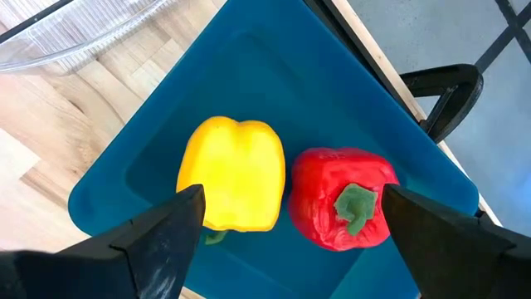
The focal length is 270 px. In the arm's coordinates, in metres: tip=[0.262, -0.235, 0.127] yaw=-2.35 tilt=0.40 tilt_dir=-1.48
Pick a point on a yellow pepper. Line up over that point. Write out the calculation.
Yellow pepper: pixel (233, 159)
Where the gripper would land: (262, 176)
Gap right in the image ≈ -0.018 m
Gap up in the image ≈ 0.012 m
Image right, in the arm's axes = (cos(yaw), sin(yaw)) = (cos(-2.35), sin(-2.35)) = (-0.703, -0.711)
Image up, in the arm's axes = (-sin(yaw), cos(yaw)) = (0.711, -0.703)
Move = gap right × image right + gap up × image up = -0.018 × (-0.703, -0.711) + 0.012 × (0.711, -0.703) = (0.021, 0.004) m
Target = tip + move = (0.262, -0.235) + (0.021, 0.004) = (0.283, -0.231) m
Length of the move = √(0.021² + 0.004²) = 0.021 m
Already lined up (within 0.02 m)? 0.021 ≥ 0.02, so no
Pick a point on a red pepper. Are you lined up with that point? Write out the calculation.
Red pepper: pixel (340, 177)
Where the gripper would land: (262, 176)
Gap right in the image ≈ 0.056 m
Gap up in the image ≈ -0.002 m
Image right, in the arm's axes = (cos(yaw), sin(yaw)) = (cos(-2.35), sin(-2.35)) = (-0.703, -0.711)
Image up, in the arm's axes = (-sin(yaw), cos(yaw)) = (0.711, -0.703)
Move = gap right × image right + gap up × image up = 0.056 × (-0.703, -0.711) + (-0.002) × (0.711, -0.703) = (-0.041, -0.038) m
Target = tip + move = (0.262, -0.235) + (-0.041, -0.038) = (0.221, -0.273) m
Length of the move = √((-0.041)² + (-0.038)²) = 0.056 m
Lined up (within 0.02 m)? 0.056 ≥ 0.02, so no
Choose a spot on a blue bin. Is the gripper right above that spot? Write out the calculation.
Blue bin: pixel (266, 70)
Where the gripper would land: (262, 176)
Gap right in the image ≈ 0.020 m
Gap up in the image ≈ 0.082 m
Image right, in the arm's axes = (cos(yaw), sin(yaw)) = (cos(-2.35), sin(-2.35)) = (-0.703, -0.711)
Image up, in the arm's axes = (-sin(yaw), cos(yaw)) = (0.711, -0.703)
Move = gap right × image right + gap up × image up = 0.020 × (-0.703, -0.711) + 0.082 × (0.711, -0.703) = (0.044, -0.072) m
Target = tip + move = (0.262, -0.235) + (0.044, -0.072) = (0.306, -0.307) m
Length of the move = √(0.044² + (-0.072)²) = 0.084 m
Lined up (within 0.02 m)? 0.084 ≥ 0.02, so no
